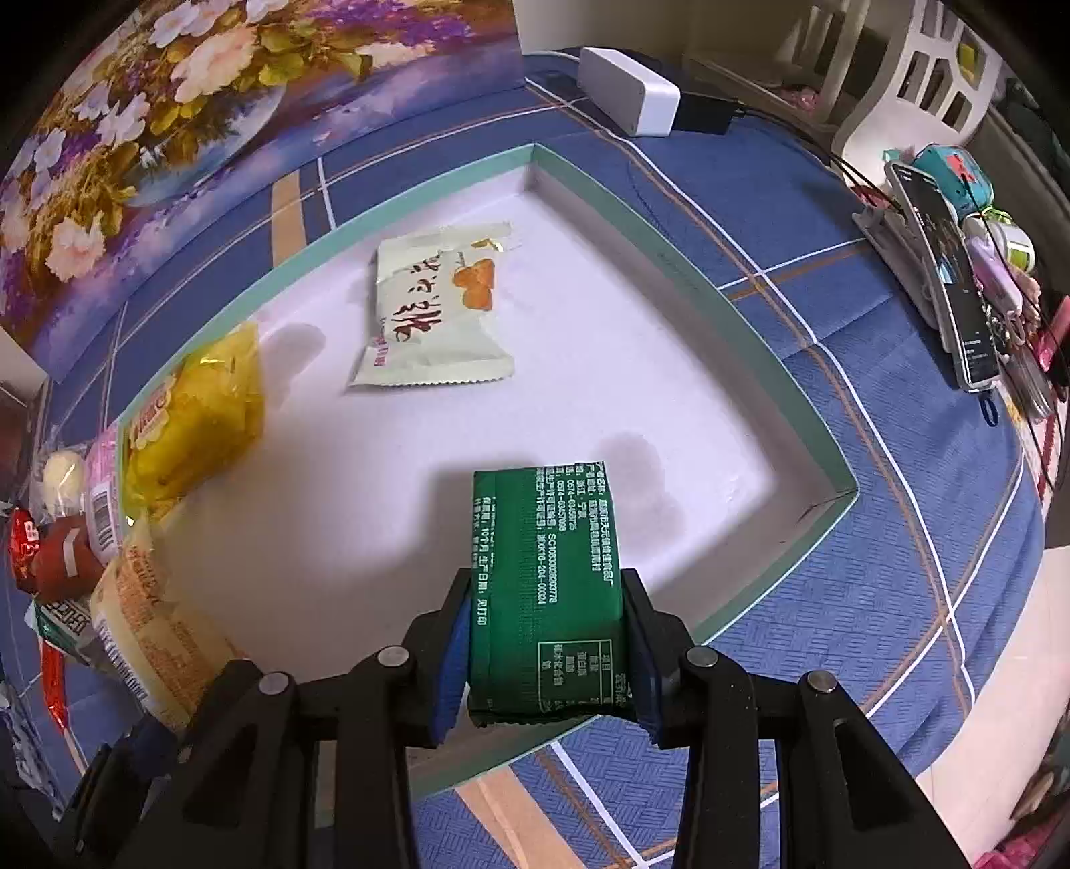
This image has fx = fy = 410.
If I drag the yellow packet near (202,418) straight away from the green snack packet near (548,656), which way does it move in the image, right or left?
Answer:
Left
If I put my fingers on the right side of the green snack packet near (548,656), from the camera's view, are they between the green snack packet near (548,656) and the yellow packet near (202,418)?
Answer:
No
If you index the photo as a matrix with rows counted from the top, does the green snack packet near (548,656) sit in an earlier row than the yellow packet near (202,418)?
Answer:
No
